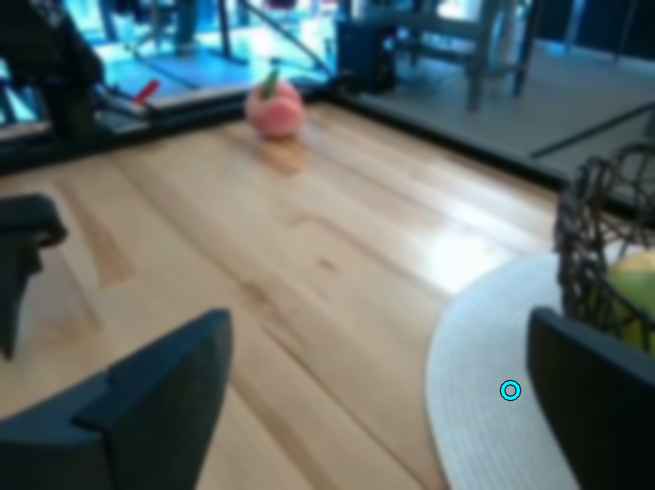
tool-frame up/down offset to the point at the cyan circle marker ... 127 mm down
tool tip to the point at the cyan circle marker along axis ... 157 mm
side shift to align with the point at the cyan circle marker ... 92 mm right
